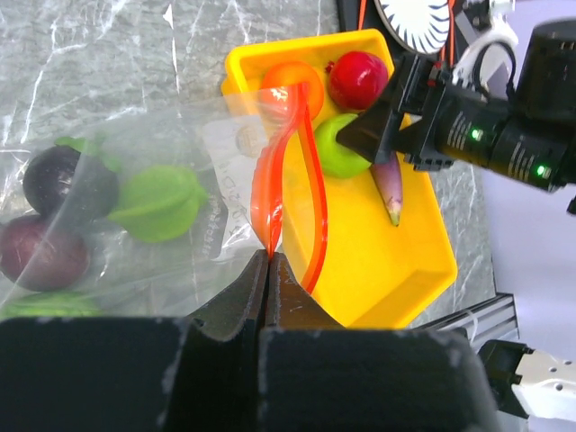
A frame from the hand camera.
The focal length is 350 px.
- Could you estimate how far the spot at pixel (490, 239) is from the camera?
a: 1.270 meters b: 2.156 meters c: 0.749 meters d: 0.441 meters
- c
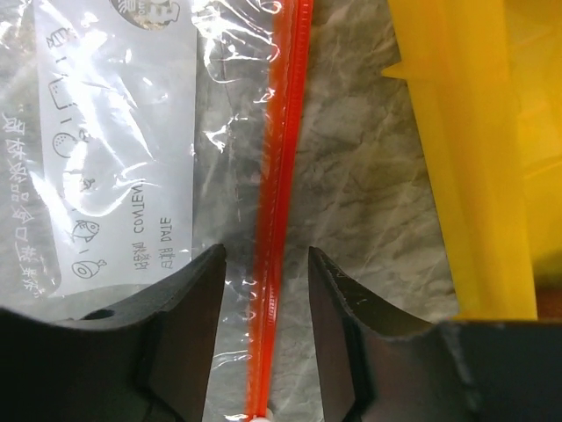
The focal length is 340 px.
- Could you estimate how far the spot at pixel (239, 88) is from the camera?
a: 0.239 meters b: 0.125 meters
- b
